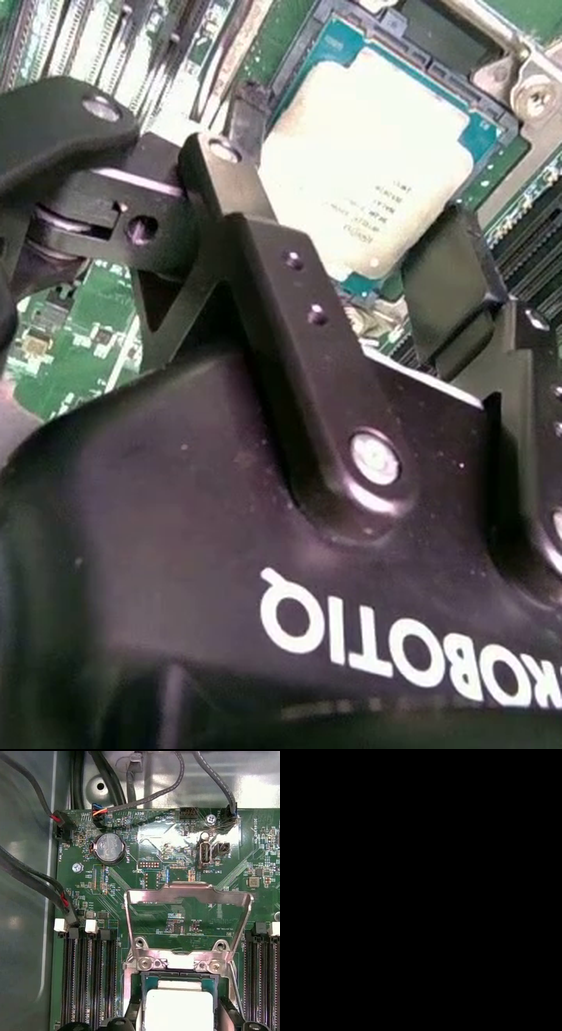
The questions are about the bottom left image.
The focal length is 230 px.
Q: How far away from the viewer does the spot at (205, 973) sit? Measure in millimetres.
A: 149 mm
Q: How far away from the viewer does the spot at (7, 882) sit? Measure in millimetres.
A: 126 mm
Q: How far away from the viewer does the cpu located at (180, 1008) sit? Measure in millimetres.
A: 146 mm
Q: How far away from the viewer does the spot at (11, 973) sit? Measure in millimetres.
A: 130 mm
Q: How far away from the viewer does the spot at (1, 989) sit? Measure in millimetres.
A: 122 mm
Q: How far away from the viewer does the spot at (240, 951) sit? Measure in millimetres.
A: 151 mm
